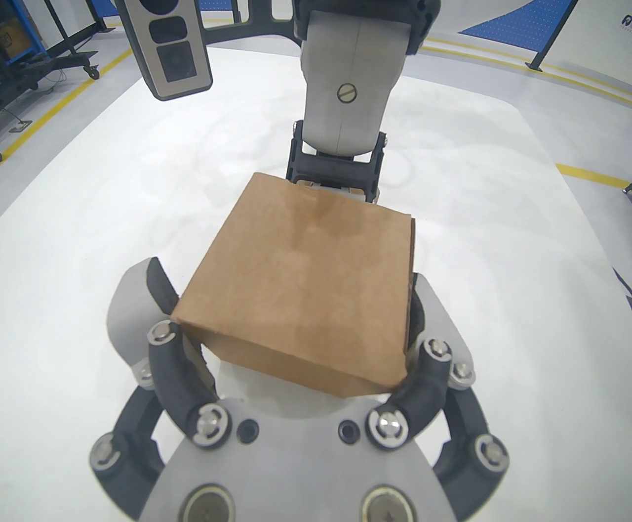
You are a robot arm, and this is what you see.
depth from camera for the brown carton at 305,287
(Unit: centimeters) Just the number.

8.7

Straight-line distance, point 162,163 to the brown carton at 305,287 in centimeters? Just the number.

23.3

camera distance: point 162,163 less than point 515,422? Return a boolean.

false

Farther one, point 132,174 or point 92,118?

point 92,118

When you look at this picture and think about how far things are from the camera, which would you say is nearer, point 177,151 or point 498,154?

point 177,151

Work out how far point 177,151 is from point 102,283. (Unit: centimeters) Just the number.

15.6

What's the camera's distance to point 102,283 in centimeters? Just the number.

16.6

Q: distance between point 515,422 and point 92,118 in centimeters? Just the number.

211.8

